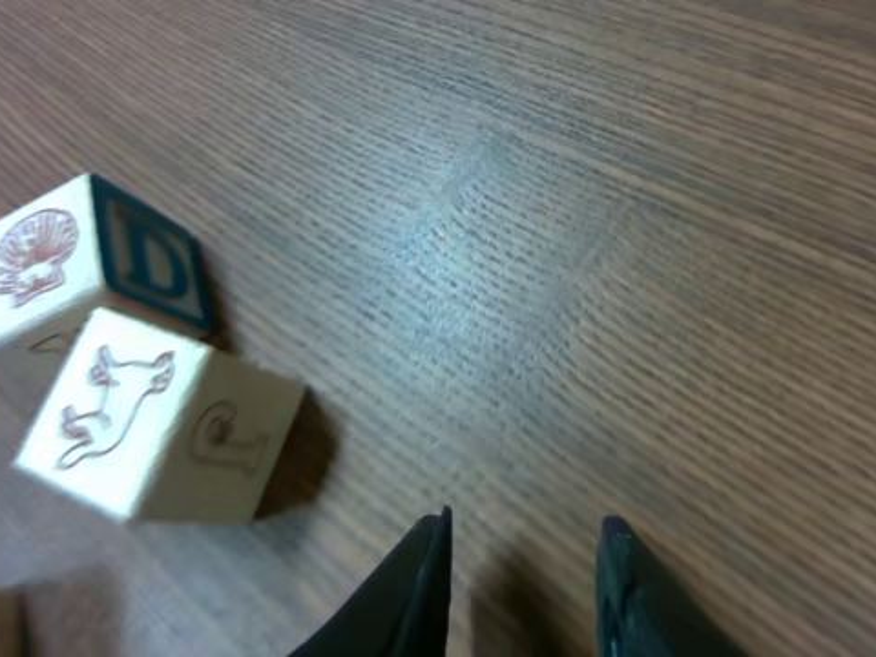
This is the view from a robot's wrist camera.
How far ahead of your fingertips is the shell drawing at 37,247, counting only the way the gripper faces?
about 39 millimetres
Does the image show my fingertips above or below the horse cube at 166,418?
below
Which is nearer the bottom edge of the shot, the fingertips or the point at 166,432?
the fingertips
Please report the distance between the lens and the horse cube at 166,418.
about 97 millimetres
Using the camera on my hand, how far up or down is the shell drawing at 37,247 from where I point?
37 millimetres up
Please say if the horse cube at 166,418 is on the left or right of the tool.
left
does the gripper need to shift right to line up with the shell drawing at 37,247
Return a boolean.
false
